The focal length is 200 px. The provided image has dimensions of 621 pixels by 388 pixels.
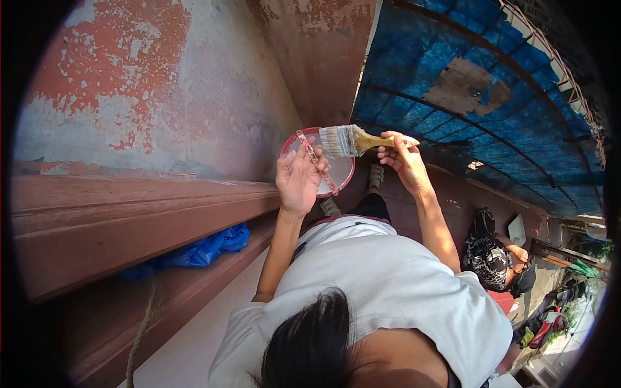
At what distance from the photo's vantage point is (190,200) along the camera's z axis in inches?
5.95

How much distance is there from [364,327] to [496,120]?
66.9 centimetres

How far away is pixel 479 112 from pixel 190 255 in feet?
2.445

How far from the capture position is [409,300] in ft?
0.551

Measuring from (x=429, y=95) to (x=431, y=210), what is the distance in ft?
1.174

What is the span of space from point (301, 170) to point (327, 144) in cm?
12.3

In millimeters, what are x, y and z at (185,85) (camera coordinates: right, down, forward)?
(-188, -158, 208)

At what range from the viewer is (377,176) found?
1.283 m

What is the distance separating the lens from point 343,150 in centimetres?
41.9

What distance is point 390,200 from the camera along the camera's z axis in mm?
1329

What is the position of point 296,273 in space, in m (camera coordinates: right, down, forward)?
(-0.026, 0.105, 0.251)

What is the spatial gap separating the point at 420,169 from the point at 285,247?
0.293 m

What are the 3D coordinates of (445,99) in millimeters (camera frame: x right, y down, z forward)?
(377, -279, 442)

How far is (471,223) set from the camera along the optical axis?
133.0 centimetres

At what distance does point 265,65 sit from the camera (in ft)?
1.363

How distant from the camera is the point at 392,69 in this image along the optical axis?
408 millimetres

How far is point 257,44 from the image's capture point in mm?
333

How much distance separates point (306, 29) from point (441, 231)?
50.5 centimetres
